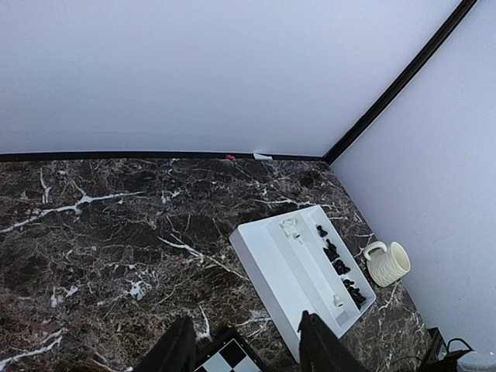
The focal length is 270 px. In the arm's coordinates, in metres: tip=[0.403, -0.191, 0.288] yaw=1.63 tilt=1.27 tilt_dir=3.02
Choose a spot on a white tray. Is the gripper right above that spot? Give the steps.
White tray: pixel (295, 279)
Going straight down, the gripper lands at: (136, 369)
Error right in the picture ~ 0.265 m
Error up in the picture ~ 0.195 m
Picture right, in the arm's axes = (cos(yaw), sin(yaw)) = (cos(1.63), sin(1.63)) = (-0.059, 0.998)
Picture up, in the arm's axes = (-sin(yaw), cos(yaw)) = (-0.998, -0.059)
Move = error right * picture right + error up * picture up = 0.265 * (-0.059, 0.998) + 0.195 * (-0.998, -0.059) = (-0.210, 0.253) m
Goal = tip + move = (0.403, -0.191) + (-0.210, 0.253) = (0.193, 0.062) m
Distance to move = sqrt((-0.210)**2 + 0.253**2) = 0.329 m
Lined up (within 0.02 m)? 0.329 >= 0.02, so no
